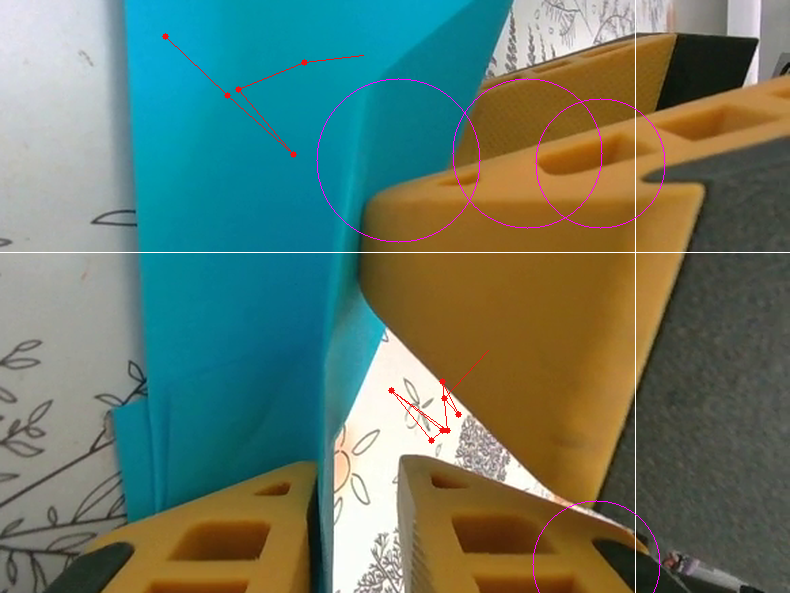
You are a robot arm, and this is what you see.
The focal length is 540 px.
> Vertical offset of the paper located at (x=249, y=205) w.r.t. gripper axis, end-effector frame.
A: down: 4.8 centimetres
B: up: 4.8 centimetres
B
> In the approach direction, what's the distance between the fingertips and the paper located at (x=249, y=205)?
0.9 centimetres
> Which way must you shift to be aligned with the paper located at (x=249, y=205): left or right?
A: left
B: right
A
